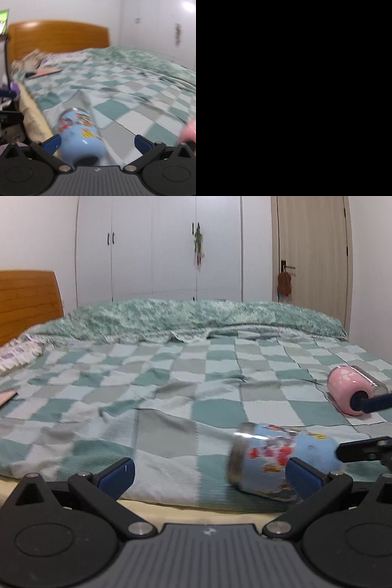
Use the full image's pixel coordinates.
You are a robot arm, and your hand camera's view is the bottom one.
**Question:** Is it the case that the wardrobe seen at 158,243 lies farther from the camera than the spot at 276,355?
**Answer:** yes

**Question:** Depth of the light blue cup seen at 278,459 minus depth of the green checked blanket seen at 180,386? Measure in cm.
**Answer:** about -33.1 centimetres

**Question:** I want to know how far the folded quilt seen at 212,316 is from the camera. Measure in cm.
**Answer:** about 112.5 centimetres

